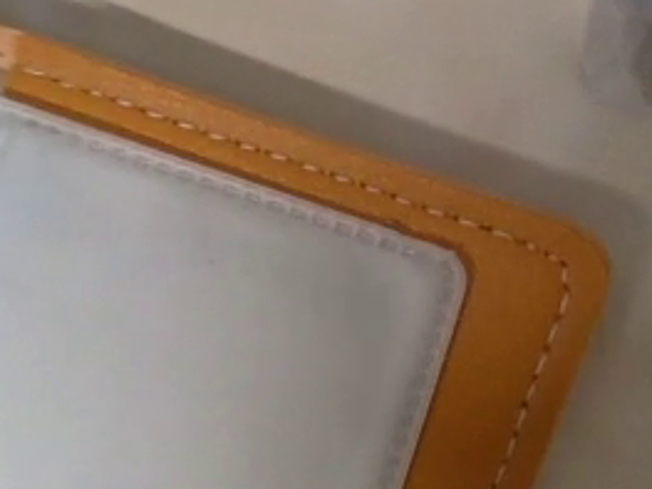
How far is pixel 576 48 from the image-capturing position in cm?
8.7

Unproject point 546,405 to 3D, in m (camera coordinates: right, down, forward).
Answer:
(0.021, 0.015, 0.090)

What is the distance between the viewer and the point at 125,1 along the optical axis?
0.098 meters

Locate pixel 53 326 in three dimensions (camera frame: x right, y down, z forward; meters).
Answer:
(-0.027, 0.008, 0.102)

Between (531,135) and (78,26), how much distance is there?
0.150ft

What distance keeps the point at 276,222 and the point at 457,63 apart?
0.023 m

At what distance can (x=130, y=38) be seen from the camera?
0.322ft

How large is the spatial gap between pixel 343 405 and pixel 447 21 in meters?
0.038

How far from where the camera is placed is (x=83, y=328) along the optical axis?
0.331ft

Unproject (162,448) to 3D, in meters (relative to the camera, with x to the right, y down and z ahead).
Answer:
(-0.016, 0.020, 0.101)

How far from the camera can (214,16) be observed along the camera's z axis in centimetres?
9.6

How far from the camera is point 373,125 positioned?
0.305ft

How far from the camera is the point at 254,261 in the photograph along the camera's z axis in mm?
95

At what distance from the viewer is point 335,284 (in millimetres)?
94

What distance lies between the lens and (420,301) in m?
0.092

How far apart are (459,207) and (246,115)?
0.070 ft
